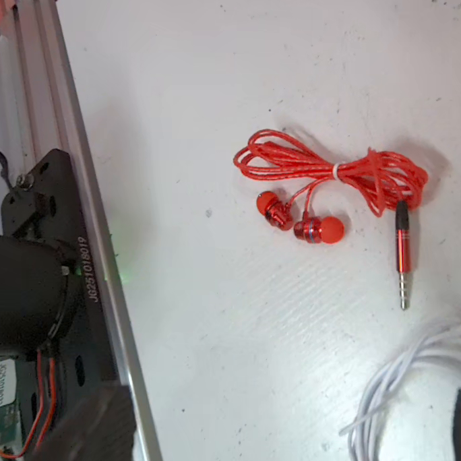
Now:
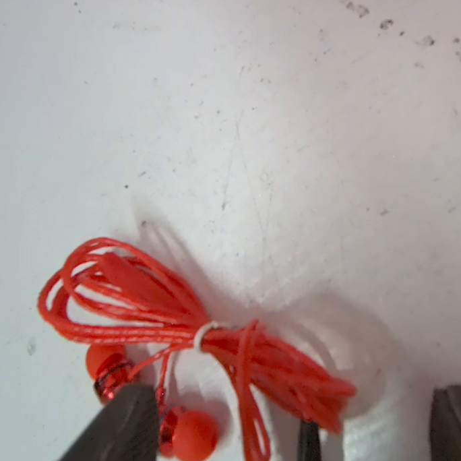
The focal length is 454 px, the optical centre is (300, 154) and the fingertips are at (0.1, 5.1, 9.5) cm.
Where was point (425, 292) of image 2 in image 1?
out of view
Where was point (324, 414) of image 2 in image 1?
[413, 189]
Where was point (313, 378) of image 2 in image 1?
[407, 170]
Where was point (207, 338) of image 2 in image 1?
[341, 168]
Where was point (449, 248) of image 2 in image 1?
out of view
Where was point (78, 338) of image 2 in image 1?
[261, 178]
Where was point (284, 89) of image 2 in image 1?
[373, 41]
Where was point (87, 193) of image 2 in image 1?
[241, 117]
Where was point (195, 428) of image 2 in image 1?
[332, 223]
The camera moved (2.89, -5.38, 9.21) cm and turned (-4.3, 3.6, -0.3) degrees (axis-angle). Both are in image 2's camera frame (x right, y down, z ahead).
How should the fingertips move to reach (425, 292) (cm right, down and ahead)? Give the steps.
Same point in image 1: out of view, so can't triangulate
Depth by eye ≈ 11.0 cm
Right of the camera ≈ 3.0 cm
Down from the camera ≈ 3.1 cm
From the fingertips = (right, down, depth) - fingertips = (3.0, 3.1, 11.0) - (0.1, 5.1, 9.5) = (2.9, -2.0, 1.5) cm
Between the fingers? no
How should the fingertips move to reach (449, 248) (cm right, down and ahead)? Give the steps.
Same point in image 1: out of view, so can't triangulate
Depth by eye ≈ 11.0 cm
Right of the camera ≈ 3.6 cm
Down from the camera ≈ 2.1 cm
From the fingertips = (right, down, depth) - fingertips = (3.6, 2.1, 11.0) - (0.1, 5.1, 9.5) = (3.5, -3.0, 1.5) cm
Between the fingers? no
